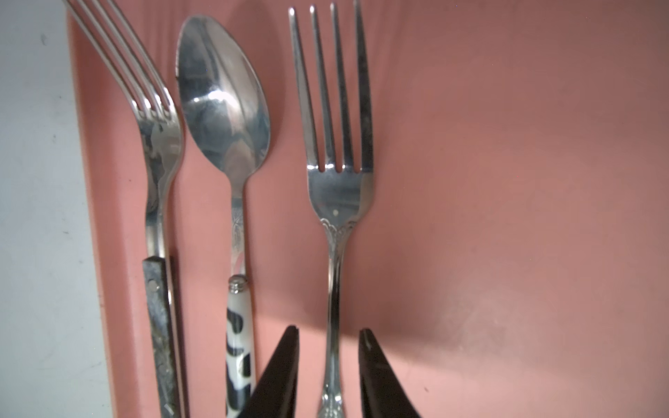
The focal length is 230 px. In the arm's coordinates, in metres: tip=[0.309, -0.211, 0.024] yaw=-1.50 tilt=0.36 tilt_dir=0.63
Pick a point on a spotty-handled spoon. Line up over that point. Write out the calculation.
Spotty-handled spoon: pixel (224, 93)
Going straight down, the gripper lands at: (334, 322)
Offset right in the picture ≈ -0.040 m
Offset up in the picture ≈ 0.088 m
Picture right, in the arm's axes = (cos(yaw), sin(yaw)) = (cos(-1.50), sin(-1.50)) = (0.071, -0.997)
Picture up, in the arm's axes = (-sin(yaw), cos(yaw)) = (0.997, 0.071)
Move = offset right × picture right + offset up × picture up = -0.040 × (0.071, -0.997) + 0.088 × (0.997, 0.071) = (0.085, 0.046) m
Goal = tip + move = (0.309, -0.211) + (0.085, 0.046) = (0.394, -0.165) m
Length of the move = √(0.085² + 0.046²) = 0.097 m
Lined up already (within 0.02 m)? 0.097 ≥ 0.02, so no
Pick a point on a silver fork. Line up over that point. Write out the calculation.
Silver fork: pixel (337, 188)
Going straight down, the gripper lands at: (334, 322)
Offset right in the picture ≈ 0.001 m
Offset up in the picture ≈ 0.055 m
Picture right, in the arm's axes = (cos(yaw), sin(yaw)) = (cos(-1.50), sin(-1.50)) = (0.071, -0.997)
Picture up, in the arm's axes = (-sin(yaw), cos(yaw)) = (0.997, 0.071)
Move = offset right × picture right + offset up × picture up = 0.001 × (0.071, -0.997) + 0.055 × (0.997, 0.071) = (0.055, 0.003) m
Goal = tip + move = (0.309, -0.211) + (0.055, 0.003) = (0.364, -0.208) m
Length of the move = √(0.055² + 0.003²) = 0.055 m
Lined up already (within 0.02 m)? 0.055 ≥ 0.02, so no
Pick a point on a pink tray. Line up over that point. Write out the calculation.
Pink tray: pixel (507, 181)
Going straight down, the gripper lands at: (334, 322)
Offset right in the picture ≈ 0.061 m
Offset up in the picture ≈ 0.059 m
Picture right, in the arm's axes = (cos(yaw), sin(yaw)) = (cos(-1.50), sin(-1.50)) = (0.071, -0.997)
Picture up, in the arm's axes = (-sin(yaw), cos(yaw)) = (0.997, 0.071)
Move = offset right × picture right + offset up × picture up = 0.061 × (0.071, -0.997) + 0.059 × (0.997, 0.071) = (0.063, -0.057) m
Goal = tip + move = (0.309, -0.211) + (0.063, -0.057) = (0.372, -0.268) m
Length of the move = √(0.063² + (-0.057)²) = 0.085 m
Lined up already (within 0.02 m)? 0.085 ≥ 0.02, so no
